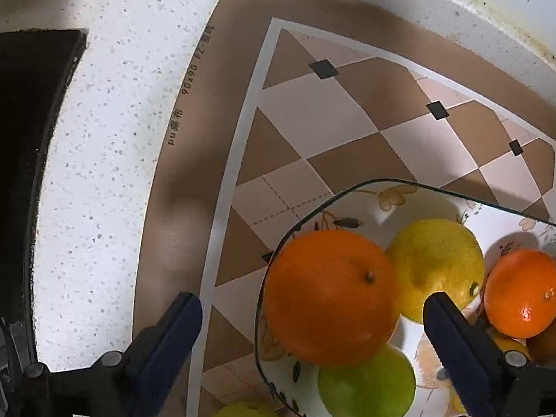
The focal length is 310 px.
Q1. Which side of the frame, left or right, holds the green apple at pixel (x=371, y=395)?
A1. Right.

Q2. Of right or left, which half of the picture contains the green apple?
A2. Right.

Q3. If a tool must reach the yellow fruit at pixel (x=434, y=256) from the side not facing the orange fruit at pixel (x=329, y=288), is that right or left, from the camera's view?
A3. Right.

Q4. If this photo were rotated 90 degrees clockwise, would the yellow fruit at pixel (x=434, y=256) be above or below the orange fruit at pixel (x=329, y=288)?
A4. Below.

